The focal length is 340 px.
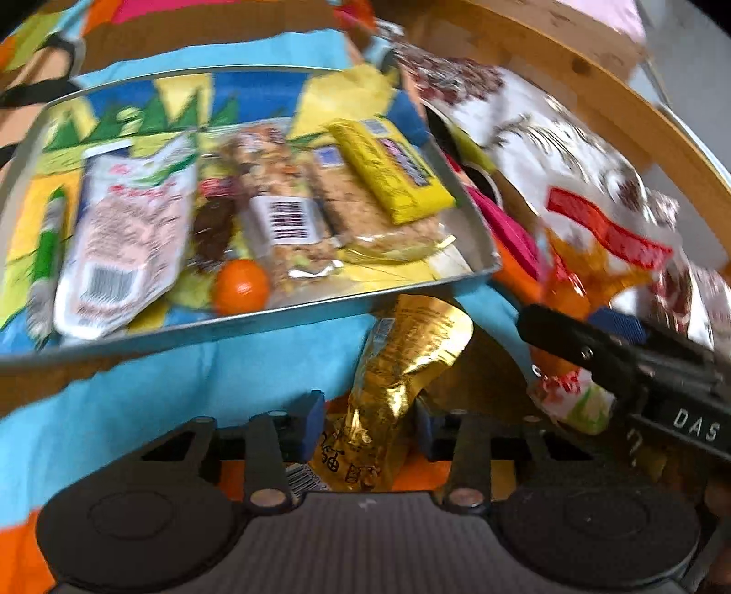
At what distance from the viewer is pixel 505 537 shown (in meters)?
0.046

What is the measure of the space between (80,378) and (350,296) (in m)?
0.157

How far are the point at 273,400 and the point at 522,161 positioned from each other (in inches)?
10.99

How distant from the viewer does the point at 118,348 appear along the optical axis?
131 millimetres

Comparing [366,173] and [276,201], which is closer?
[276,201]

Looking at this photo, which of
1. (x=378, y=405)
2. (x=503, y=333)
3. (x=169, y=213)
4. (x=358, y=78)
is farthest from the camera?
(x=358, y=78)

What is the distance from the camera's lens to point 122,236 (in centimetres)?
15.2

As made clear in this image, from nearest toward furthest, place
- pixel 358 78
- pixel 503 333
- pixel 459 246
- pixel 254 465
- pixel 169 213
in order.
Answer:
pixel 254 465, pixel 169 213, pixel 503 333, pixel 459 246, pixel 358 78

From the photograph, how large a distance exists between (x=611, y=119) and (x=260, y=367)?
435 mm

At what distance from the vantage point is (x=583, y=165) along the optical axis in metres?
0.264

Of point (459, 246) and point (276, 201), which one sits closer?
point (276, 201)

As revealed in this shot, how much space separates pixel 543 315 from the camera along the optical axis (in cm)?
13.1

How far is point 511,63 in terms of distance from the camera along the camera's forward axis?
34.5 cm

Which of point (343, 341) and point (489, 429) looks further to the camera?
point (343, 341)

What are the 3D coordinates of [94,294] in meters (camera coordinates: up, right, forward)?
(0.012, -0.143, 0.135)

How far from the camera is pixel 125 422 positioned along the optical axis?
132 millimetres

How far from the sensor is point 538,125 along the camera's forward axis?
26.5cm

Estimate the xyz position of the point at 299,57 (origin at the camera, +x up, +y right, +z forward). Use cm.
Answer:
(27.1, -7.2, 27.2)

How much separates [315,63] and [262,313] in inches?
11.48

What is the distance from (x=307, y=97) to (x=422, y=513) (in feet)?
1.092

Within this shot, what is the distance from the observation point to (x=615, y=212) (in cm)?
25.1

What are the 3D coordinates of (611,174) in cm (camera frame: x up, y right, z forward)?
(14.7, 24.9, 25.9)

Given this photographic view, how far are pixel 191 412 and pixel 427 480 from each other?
119 mm
